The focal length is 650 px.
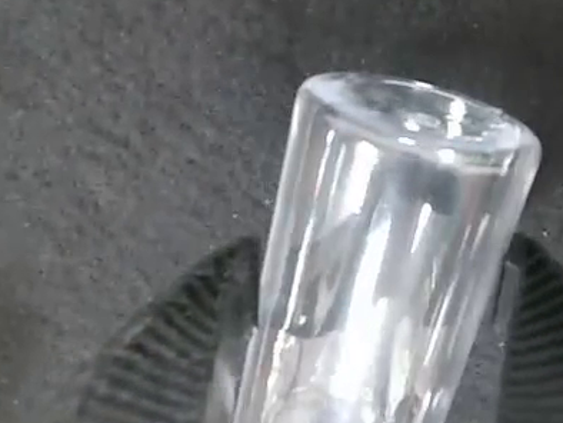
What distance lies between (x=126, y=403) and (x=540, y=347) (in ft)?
0.203

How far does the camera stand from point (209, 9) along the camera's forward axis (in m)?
0.141

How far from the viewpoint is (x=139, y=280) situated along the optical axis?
17.1cm

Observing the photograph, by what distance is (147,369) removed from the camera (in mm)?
99

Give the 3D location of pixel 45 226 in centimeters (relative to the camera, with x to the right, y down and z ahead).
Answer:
(-6.0, 0.4, 17.4)

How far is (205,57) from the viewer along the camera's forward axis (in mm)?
145

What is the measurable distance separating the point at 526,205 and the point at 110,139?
97 millimetres

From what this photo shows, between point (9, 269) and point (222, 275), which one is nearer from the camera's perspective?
point (222, 275)

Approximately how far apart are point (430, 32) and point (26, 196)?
0.109 meters

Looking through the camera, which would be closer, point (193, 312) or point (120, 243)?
point (193, 312)

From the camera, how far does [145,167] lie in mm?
159

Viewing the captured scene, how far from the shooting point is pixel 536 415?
8.9 cm

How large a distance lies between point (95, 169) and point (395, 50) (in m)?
0.079

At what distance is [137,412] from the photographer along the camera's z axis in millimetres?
92

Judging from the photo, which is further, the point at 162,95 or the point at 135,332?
the point at 162,95

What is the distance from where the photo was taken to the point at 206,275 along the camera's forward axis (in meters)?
0.119

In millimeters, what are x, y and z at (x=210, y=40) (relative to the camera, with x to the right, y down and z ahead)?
(-16, -38, 143)
